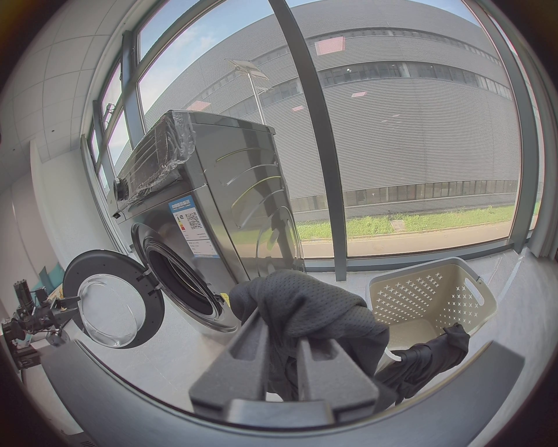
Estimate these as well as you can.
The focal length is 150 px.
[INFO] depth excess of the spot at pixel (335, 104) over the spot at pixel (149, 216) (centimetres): 31
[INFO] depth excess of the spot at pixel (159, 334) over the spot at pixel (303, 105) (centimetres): 10
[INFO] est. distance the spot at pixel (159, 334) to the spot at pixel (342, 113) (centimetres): 169
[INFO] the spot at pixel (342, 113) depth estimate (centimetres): 59
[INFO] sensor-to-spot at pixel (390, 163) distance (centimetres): 62
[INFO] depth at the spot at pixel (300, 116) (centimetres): 65
